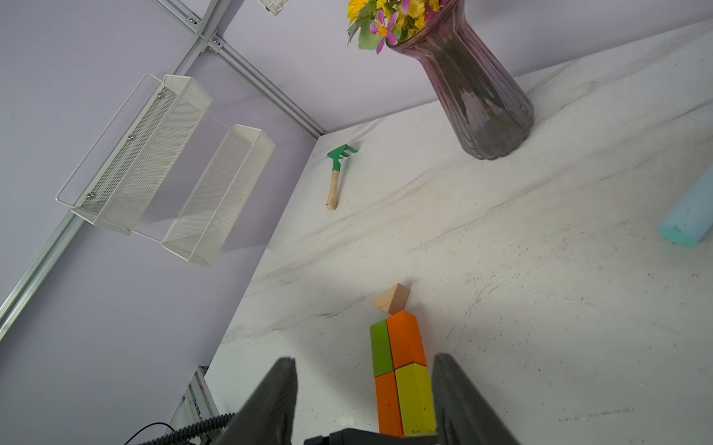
How far does the yellow block at (414, 395) sit from the spot at pixel (523, 366)? Reply in plain English.

I get 116 mm.

How much distance separates the camera from the green block at (381, 348)? Reply in plain English.

Somewhere near 379 mm.

Please compute the straight-line distance between the orange block at (404, 338) and the green block at (381, 348). Reply in plain English.

Roughly 38 mm.

How far from the camera would you say the orange block at (404, 338) is? Reply in plain English.

I'd say 360 mm.

Between the spot at pixel (265, 205) and the tan triangle at (392, 299), how far is it? Reply in plain English.

It comes to 593 mm.

Could you figure out which of the yellow block at (414, 395) and the tan triangle at (392, 299) is farther away? Reply in plain English.

It would be the tan triangle.

